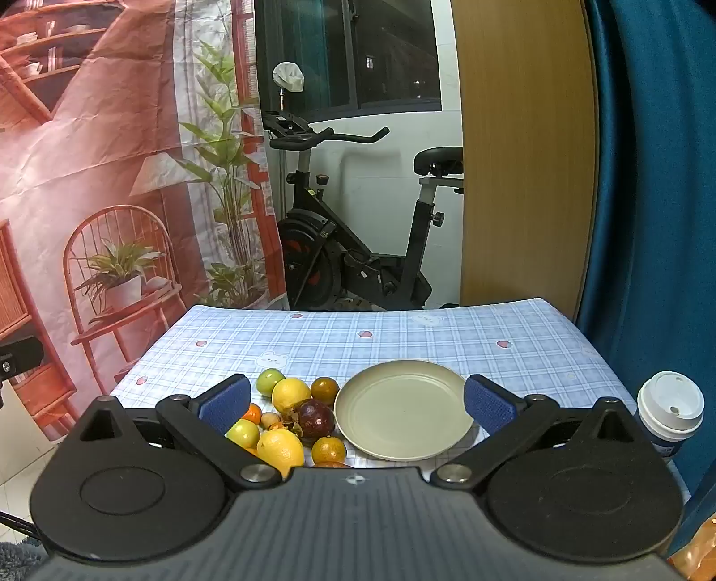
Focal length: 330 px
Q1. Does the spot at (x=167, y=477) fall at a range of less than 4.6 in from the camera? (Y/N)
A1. Y

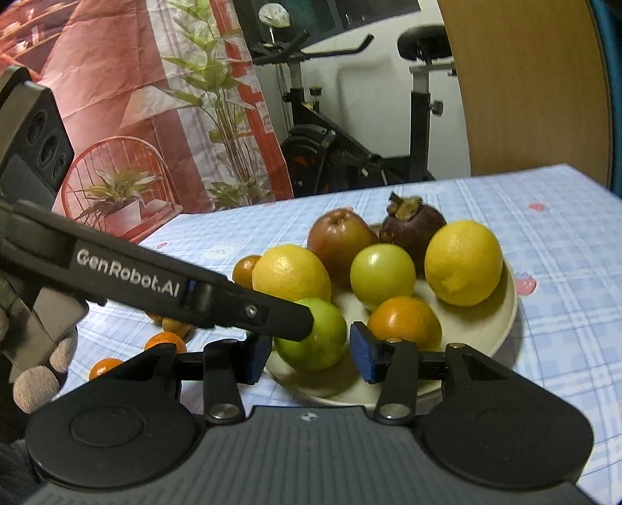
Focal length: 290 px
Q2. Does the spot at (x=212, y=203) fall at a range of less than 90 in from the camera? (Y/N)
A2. Y

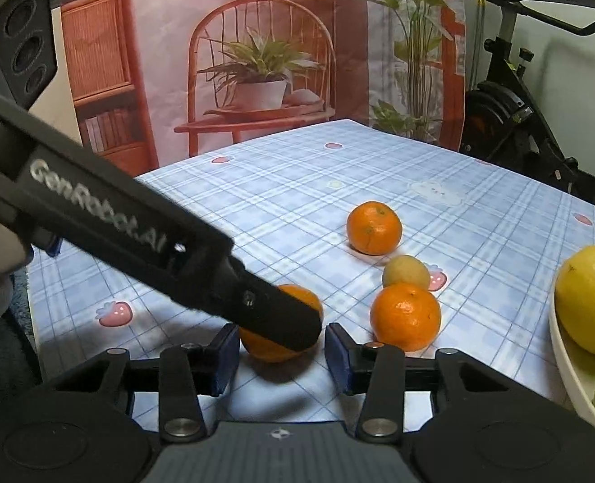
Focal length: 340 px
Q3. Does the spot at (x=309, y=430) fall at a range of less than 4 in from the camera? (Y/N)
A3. Y

